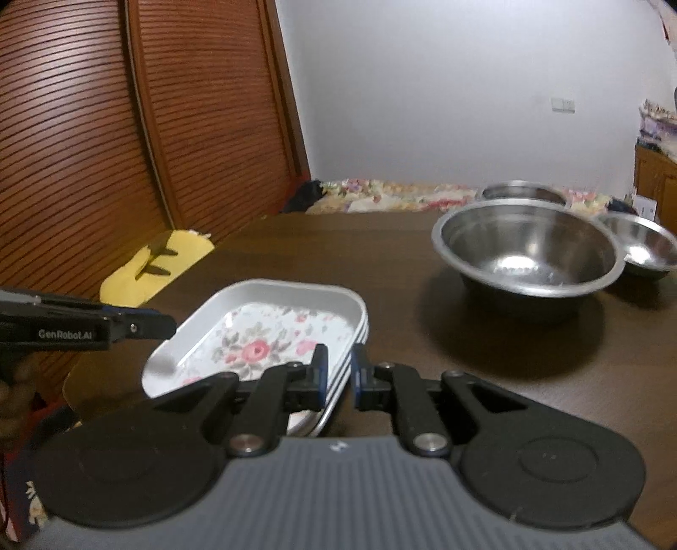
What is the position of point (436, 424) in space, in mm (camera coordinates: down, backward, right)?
(32, -61, 21)

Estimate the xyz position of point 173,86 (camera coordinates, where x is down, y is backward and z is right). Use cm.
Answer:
(-62.0, -77.1, -54.4)

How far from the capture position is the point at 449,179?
2.08m

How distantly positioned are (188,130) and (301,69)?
1.65 m

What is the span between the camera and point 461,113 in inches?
70.41

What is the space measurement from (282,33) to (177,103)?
1.76 metres

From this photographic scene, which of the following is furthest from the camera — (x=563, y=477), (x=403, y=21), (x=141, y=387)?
(x=403, y=21)

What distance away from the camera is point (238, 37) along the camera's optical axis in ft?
3.14

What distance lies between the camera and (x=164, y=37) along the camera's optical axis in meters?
0.67

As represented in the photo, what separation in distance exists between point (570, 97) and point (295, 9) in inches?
82.86

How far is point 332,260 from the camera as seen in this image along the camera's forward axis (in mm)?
386

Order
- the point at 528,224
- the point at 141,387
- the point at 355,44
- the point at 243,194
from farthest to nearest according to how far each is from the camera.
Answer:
the point at 355,44
the point at 243,194
the point at 528,224
the point at 141,387

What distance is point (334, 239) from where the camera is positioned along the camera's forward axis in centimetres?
43.9

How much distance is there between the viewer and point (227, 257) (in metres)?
0.46

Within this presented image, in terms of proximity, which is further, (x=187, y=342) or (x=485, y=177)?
(x=485, y=177)

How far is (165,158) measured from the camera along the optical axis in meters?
0.81

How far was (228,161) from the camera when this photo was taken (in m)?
1.07

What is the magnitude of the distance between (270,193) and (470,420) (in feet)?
4.48

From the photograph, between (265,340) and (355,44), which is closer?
(265,340)

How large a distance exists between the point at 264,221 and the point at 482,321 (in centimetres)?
44.3

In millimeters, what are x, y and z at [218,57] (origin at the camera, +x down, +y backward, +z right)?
(-833, -906, -461)

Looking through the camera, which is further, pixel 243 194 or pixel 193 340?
pixel 243 194

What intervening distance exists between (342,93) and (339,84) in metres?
0.07
